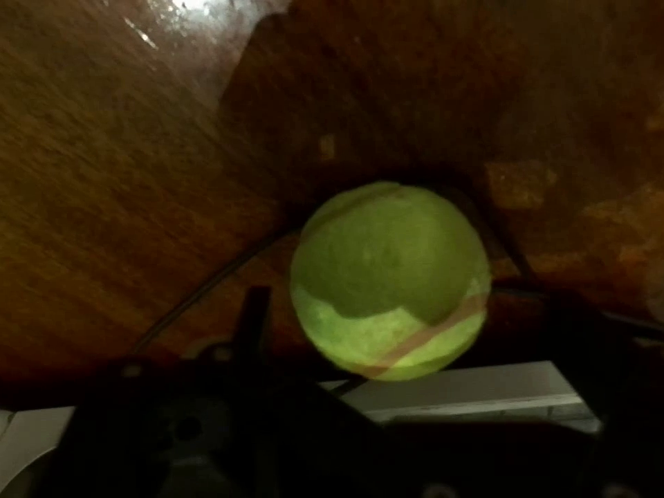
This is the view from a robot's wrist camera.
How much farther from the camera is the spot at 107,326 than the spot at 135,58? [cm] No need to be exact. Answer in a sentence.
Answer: From the camera, the spot at 107,326 is more distant than the spot at 135,58 by 8 cm.
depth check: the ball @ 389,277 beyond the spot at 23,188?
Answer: no
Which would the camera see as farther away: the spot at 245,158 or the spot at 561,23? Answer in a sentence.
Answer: Of the spot at 245,158 and the spot at 561,23, the more remote from the camera is the spot at 245,158.
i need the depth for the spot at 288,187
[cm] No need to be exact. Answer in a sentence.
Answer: The z-distance from the camera to the spot at 288,187 is 18 cm.
